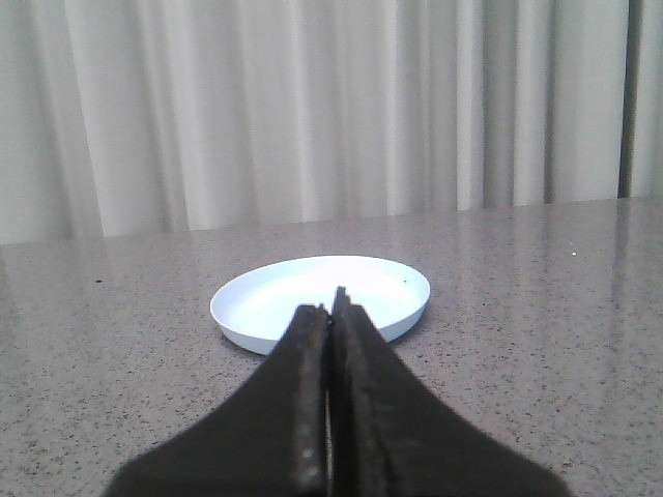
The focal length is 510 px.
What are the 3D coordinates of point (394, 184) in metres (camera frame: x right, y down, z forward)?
(0.093, -0.062, 0.767)

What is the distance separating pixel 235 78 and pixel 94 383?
0.511m

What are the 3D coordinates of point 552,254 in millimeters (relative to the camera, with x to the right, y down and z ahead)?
(235, 31, 544)

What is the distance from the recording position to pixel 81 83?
0.729 m

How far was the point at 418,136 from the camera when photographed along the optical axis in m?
0.761

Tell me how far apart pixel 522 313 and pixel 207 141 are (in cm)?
51.8

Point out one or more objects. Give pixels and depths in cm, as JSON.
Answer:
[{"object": "plate", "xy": [312, 296], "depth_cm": 48.1}]

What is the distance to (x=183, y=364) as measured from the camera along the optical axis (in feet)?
1.221

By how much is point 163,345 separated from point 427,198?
0.497 meters

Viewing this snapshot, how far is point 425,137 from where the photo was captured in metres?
0.767

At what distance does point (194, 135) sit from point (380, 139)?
27.4 centimetres

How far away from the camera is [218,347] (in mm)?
396

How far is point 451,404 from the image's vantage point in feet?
0.987

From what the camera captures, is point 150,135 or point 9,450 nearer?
point 9,450

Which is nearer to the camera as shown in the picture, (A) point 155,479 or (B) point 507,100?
(A) point 155,479

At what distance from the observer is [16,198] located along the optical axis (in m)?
0.779

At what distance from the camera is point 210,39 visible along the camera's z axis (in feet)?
2.377

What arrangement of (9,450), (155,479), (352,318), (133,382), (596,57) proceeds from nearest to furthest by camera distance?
1. (155,479)
2. (352,318)
3. (9,450)
4. (133,382)
5. (596,57)
